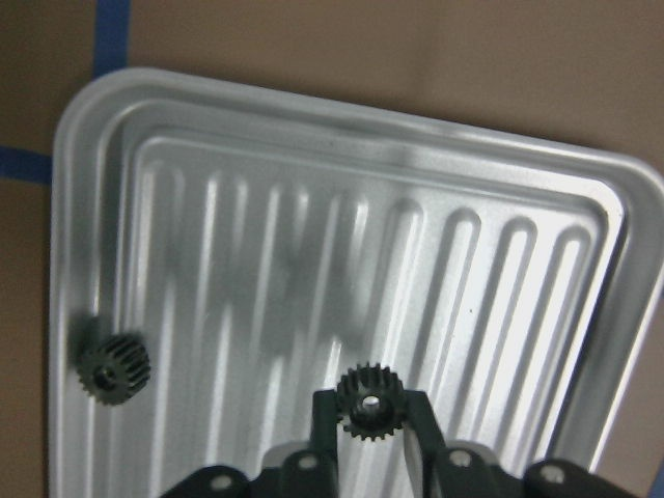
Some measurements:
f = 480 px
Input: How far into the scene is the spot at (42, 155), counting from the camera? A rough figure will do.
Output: 155 mm.
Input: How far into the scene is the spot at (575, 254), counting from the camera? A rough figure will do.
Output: 171 mm.
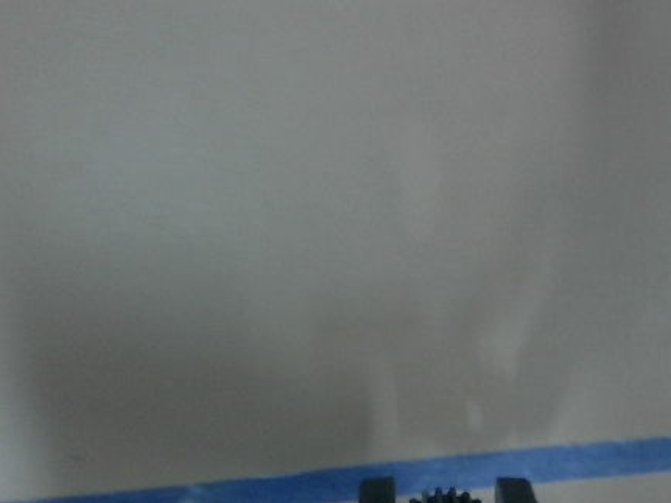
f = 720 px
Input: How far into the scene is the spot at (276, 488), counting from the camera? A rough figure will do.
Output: 184 mm.
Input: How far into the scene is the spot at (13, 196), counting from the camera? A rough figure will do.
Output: 172 mm.
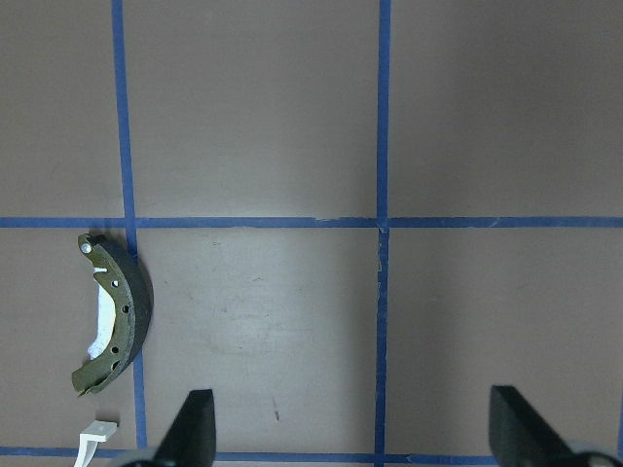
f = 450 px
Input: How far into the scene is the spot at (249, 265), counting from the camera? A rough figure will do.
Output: 431 mm.
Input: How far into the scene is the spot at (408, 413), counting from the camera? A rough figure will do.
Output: 446 mm.
